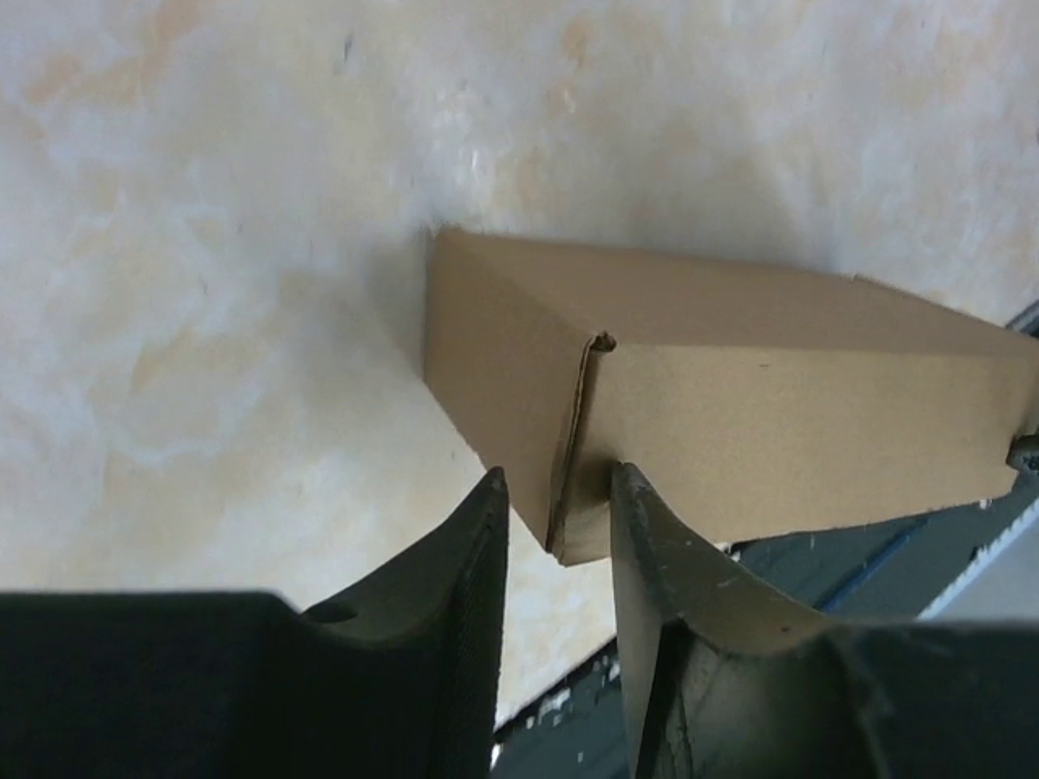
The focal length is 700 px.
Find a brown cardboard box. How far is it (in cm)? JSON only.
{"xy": [817, 404], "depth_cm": 16.9}
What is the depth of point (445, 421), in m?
0.23
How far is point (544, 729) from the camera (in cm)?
27.7
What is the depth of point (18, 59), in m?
0.16
